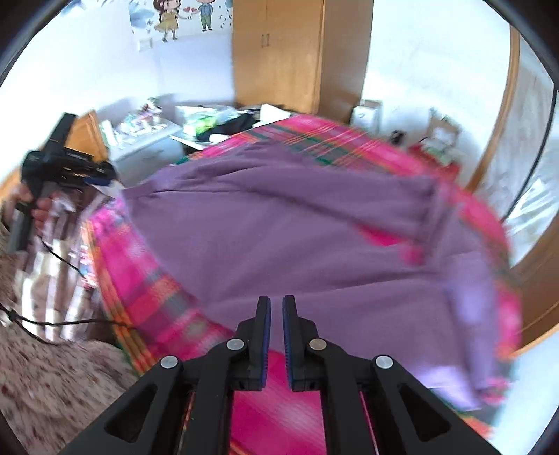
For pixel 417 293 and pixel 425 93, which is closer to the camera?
pixel 417 293

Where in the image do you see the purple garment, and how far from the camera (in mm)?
(280,217), 297 mm

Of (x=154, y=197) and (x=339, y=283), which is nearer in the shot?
(x=339, y=283)

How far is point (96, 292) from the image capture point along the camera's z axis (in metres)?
0.215

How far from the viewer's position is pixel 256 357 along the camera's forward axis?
0.073m

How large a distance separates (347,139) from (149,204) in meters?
0.504

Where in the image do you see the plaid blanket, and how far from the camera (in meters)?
(140,266), 0.248 meters

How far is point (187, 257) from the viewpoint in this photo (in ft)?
0.842

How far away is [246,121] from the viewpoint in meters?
0.835

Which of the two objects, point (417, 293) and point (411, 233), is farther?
point (411, 233)

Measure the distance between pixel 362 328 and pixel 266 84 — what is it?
1477 millimetres

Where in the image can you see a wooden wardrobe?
(280, 53)

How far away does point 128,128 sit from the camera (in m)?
0.838

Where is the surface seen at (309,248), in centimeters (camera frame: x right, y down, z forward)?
(4.0, 0.3, 26.5)

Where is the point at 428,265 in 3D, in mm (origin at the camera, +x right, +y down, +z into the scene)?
(205, 27, 239)

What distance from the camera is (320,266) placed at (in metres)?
0.249

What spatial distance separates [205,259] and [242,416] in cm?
18.5

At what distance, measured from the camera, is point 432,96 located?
82.8cm

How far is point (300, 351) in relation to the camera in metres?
0.075

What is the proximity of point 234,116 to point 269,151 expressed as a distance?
2.411 feet
